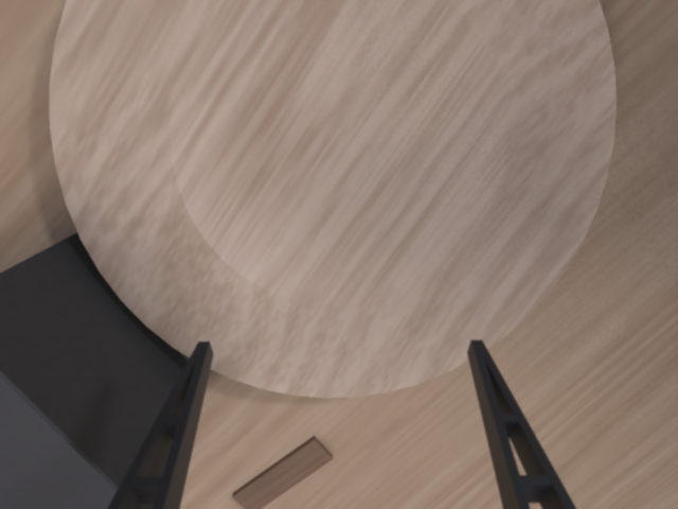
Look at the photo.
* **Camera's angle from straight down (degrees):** 17
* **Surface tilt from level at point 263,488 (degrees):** 0
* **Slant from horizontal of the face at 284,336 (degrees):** 22
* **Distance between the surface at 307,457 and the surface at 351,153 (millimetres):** 177
